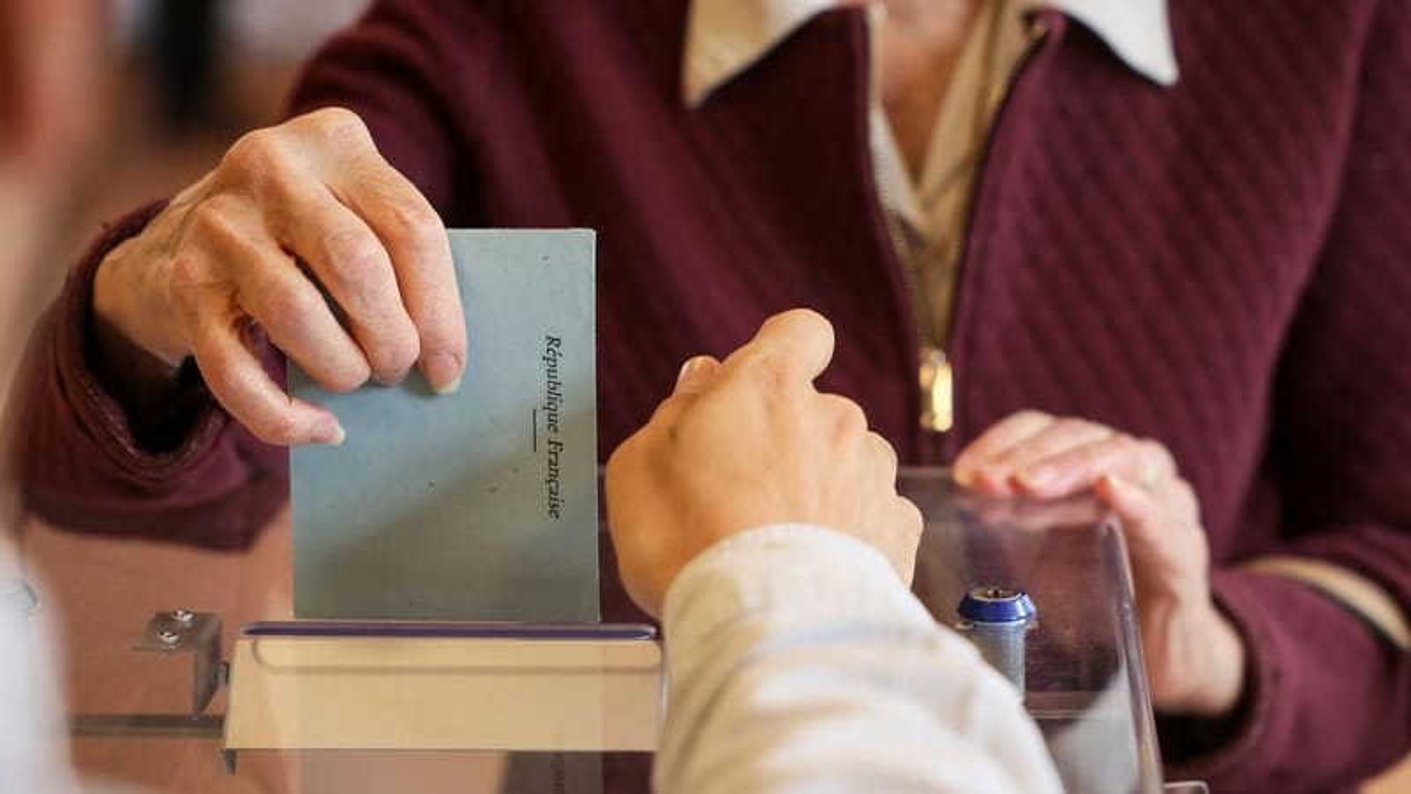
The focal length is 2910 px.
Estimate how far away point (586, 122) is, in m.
1.18
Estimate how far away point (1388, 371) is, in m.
1.19
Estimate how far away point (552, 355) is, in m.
0.81
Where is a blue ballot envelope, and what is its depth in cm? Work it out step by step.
Location: (466, 459)
Edge pixels: (381, 618), (589, 233)
Apparent size = sqrt((589 - 381)^2 + (618 - 233)^2) = 438 px
True size ≈ 12.4 cm
Distance = focal length * true size / apparent size = 2910 * 12.4 / 438 = 82.4 cm
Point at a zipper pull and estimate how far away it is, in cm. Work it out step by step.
Location: (935, 390)
Edge pixels: (933, 348), (939, 431)
Apparent size = sqrt((939 - 933)^2 + (431 - 348)^2) = 83 px
True size ≈ 3.3 cm
Distance = focal length * true size / apparent size = 2910 * 3.3 / 83 = 115.7 cm
